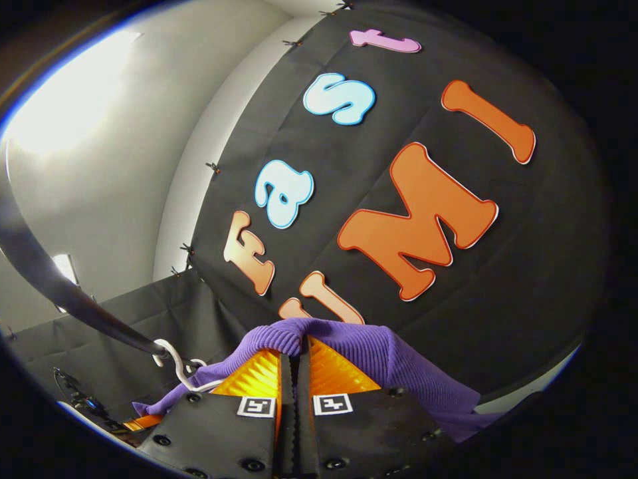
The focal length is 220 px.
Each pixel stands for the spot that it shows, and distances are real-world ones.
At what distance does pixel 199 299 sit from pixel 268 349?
1053 millimetres

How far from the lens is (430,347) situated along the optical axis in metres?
0.524

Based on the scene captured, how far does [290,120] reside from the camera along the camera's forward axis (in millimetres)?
658

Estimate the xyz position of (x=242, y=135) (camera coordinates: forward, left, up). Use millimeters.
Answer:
(798, 322, 529)

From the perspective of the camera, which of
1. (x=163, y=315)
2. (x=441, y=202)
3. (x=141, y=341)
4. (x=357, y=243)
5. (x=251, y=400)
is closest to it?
(x=251, y=400)

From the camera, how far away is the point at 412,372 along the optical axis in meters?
0.114

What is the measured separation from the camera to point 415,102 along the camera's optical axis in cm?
42.5

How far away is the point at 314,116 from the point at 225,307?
1.074m

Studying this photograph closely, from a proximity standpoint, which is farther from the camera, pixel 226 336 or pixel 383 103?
pixel 226 336

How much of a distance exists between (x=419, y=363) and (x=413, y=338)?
533 mm

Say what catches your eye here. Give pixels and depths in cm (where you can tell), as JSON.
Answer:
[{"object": "purple knit", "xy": [367, 352], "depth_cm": 12.7}, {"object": "white hanger", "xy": [181, 374]}, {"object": "black rail", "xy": [35, 267]}]

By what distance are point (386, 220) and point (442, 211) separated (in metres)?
0.157

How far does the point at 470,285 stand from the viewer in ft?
1.483

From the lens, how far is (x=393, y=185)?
0.525 m

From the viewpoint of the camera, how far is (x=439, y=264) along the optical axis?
1.614 feet

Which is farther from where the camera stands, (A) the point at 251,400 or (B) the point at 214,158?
(B) the point at 214,158

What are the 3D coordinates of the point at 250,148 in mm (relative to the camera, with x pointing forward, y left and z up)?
(775, 268, 429)

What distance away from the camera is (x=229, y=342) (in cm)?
85.4
